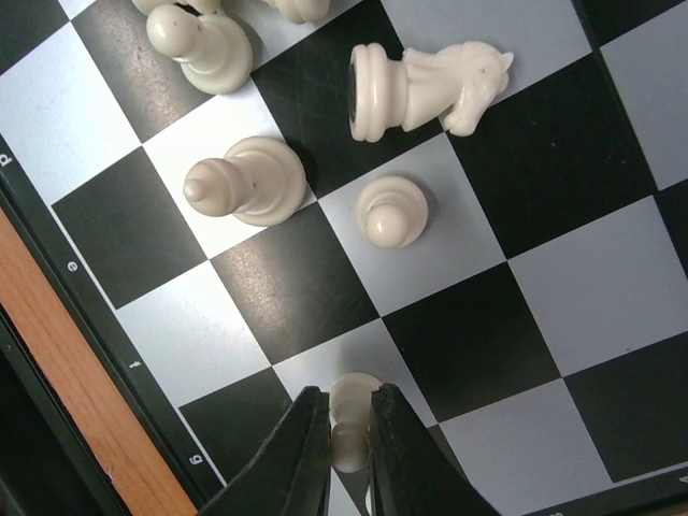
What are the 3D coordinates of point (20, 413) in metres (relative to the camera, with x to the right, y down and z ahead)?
(-0.128, 0.062, 0.165)

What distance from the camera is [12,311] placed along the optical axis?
13.8 cm

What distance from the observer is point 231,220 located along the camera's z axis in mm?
101

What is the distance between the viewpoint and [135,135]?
0.328 feet

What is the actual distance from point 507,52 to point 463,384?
0.074m

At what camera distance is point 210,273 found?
0.345ft

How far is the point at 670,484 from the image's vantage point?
0.100 m

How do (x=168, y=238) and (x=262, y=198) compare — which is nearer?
(x=262, y=198)

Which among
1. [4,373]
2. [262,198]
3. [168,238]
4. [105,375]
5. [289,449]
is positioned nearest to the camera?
[289,449]

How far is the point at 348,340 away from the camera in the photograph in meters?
0.104

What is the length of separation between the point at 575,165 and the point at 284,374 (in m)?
0.083

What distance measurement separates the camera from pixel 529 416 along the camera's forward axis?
10.1 centimetres

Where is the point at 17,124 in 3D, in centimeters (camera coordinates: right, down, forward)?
(-8.2, -3.3, 10.4)

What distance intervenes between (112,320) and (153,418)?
0.099ft

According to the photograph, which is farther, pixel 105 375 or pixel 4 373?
pixel 4 373

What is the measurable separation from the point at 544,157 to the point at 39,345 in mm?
161

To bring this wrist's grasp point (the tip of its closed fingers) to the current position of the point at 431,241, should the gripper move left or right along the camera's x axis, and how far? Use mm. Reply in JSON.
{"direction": "right", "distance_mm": 19}

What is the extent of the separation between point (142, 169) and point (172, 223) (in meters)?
0.015

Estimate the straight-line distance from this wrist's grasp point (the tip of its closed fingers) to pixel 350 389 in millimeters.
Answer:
5

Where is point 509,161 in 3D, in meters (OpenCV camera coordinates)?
(0.035, -0.020, 0.089)

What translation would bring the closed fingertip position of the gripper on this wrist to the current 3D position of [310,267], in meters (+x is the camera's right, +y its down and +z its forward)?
(-0.009, -0.031, 0.005)

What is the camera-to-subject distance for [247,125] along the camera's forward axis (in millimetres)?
95

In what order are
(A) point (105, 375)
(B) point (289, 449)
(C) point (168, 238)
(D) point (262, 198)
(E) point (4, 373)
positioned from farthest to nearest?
(E) point (4, 373)
(A) point (105, 375)
(C) point (168, 238)
(D) point (262, 198)
(B) point (289, 449)

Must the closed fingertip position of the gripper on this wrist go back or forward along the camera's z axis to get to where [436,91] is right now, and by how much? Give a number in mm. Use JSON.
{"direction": "back", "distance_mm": 17}

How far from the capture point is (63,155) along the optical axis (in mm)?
104

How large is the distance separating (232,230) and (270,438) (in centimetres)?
5.2
